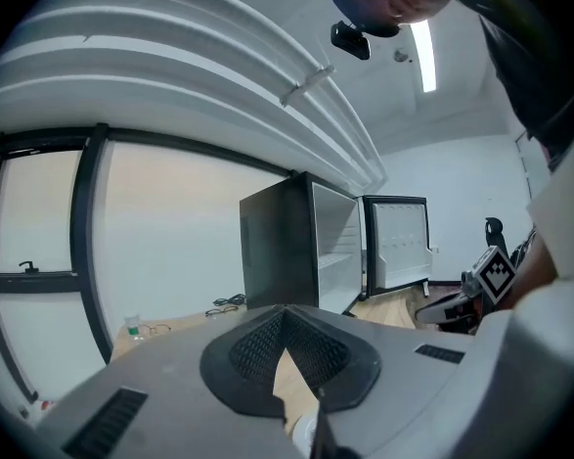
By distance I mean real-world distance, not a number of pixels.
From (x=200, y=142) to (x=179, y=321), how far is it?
1.106 meters

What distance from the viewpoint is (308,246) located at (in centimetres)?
35.3

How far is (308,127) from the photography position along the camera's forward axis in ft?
3.916

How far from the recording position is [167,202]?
0.750m

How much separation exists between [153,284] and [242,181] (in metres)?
0.962

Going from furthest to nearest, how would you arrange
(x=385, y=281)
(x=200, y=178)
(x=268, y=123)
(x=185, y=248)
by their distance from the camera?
1. (x=268, y=123)
2. (x=200, y=178)
3. (x=185, y=248)
4. (x=385, y=281)

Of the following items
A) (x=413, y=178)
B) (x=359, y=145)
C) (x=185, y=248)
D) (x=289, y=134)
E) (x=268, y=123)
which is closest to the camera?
(x=185, y=248)

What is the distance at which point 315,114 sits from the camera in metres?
0.981

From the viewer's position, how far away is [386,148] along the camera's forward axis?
2.404 metres

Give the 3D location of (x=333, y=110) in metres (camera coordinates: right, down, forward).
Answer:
(0.371, -0.933, 0.955)

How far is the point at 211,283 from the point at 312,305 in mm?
810

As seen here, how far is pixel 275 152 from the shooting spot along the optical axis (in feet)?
3.899

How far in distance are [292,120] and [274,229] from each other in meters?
1.121

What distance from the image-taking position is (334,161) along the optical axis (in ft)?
5.643

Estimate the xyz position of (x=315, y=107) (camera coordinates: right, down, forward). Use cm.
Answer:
(21.5, -90.4, 91.0)

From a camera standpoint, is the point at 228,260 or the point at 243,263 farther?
the point at 228,260

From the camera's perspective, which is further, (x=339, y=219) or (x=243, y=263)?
(x=339, y=219)

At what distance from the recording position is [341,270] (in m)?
0.683

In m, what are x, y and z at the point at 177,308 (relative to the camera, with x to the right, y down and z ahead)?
(-0.673, 0.488, 0.714)

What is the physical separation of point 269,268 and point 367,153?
199.1 centimetres

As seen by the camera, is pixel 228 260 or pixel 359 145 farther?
pixel 359 145

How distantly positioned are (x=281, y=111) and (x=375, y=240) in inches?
43.59

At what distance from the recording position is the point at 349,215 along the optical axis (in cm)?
65.9
